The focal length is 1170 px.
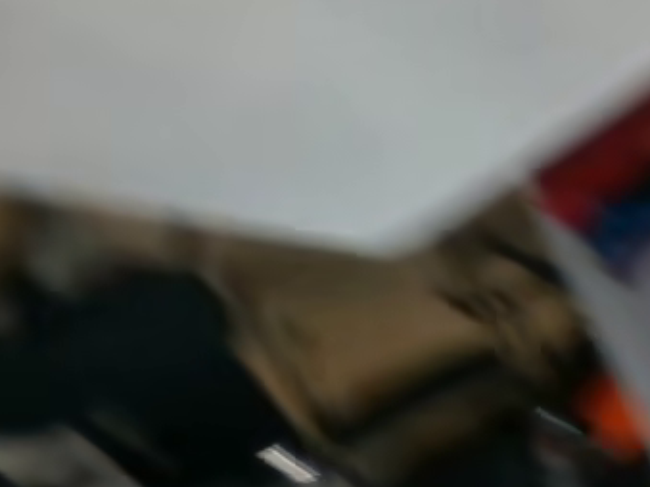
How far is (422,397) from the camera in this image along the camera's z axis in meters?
3.089

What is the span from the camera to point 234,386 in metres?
1.900

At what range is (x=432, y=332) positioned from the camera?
10.326ft

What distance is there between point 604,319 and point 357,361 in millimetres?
1317

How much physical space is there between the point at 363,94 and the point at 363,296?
8.299 feet

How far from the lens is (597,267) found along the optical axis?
186.7 cm

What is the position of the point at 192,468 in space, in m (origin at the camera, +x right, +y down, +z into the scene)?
(-0.214, 0.365, 1.904)

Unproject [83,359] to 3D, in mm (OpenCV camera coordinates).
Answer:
(-351, 171, 1753)

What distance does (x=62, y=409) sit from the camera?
1.849m

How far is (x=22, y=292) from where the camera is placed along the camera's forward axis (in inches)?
68.76

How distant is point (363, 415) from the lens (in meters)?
3.052

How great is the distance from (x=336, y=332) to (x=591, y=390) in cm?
74.8

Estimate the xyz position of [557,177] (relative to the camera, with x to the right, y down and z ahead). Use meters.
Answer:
(0.341, -0.098, 1.718)

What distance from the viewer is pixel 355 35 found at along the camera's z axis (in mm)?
538

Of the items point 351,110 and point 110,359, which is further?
point 110,359

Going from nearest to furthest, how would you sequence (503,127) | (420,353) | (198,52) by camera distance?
(198,52) → (503,127) → (420,353)

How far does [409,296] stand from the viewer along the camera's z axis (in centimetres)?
312.1

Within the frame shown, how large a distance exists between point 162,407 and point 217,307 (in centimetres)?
29.0

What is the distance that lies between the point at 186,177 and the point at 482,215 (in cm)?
248.7

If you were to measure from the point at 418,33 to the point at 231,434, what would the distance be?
4.599 ft

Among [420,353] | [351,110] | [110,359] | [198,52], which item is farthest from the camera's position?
[420,353]

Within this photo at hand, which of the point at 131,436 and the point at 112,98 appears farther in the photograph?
the point at 131,436

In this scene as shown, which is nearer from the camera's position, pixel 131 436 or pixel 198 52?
pixel 198 52
